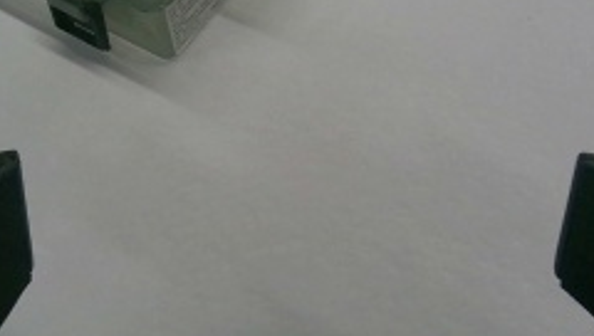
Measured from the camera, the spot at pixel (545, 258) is 18.0 centimeters away.
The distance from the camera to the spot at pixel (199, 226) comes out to 18.1 centimeters.
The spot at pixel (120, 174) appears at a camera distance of 18.8 centimeters.
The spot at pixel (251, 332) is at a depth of 16.6 centimeters.
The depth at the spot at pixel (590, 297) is 9.3 centimeters.
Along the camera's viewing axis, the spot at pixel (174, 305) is 16.9 centimeters out.
